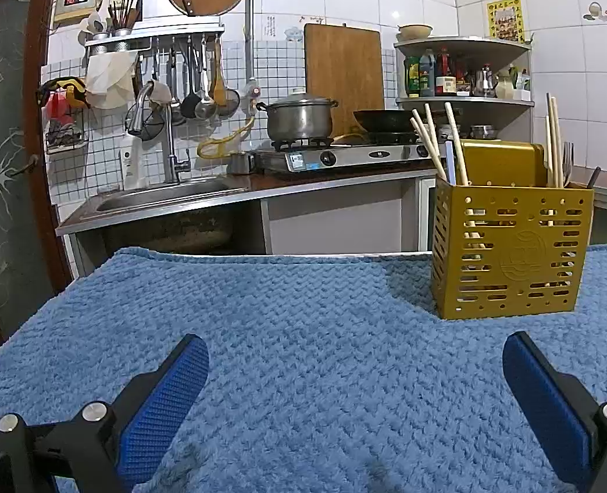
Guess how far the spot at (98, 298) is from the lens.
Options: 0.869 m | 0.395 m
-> 0.395 m
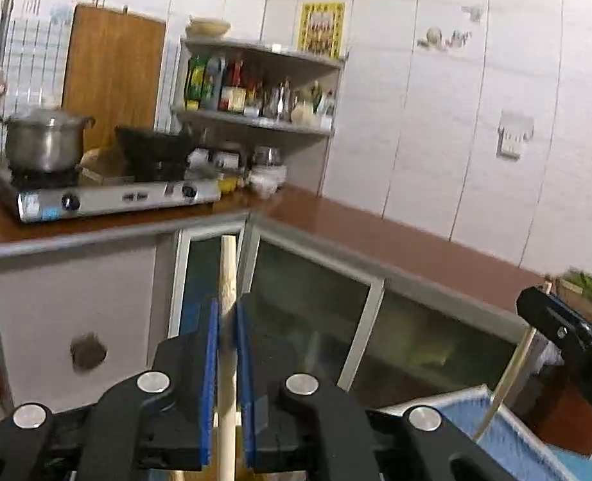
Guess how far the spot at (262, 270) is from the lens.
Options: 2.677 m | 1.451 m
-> 1.451 m
